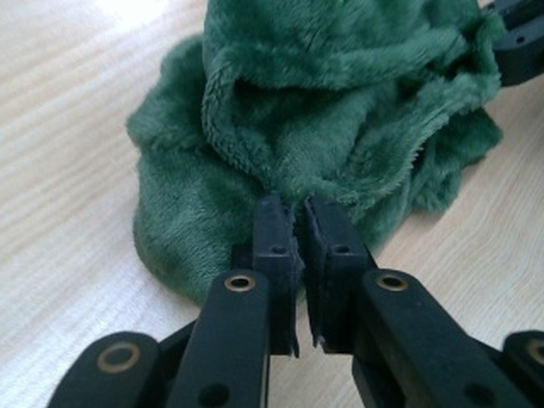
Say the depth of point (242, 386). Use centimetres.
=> About 4.8 cm from the camera.
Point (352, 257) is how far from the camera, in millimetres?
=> About 75 mm.
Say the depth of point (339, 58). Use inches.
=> I'd say 4.8 in.
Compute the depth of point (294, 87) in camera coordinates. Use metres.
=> I'd say 0.124 m.
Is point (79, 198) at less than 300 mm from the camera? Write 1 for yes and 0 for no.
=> 1
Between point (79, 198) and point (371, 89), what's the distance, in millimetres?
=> About 122 mm, straight-line.
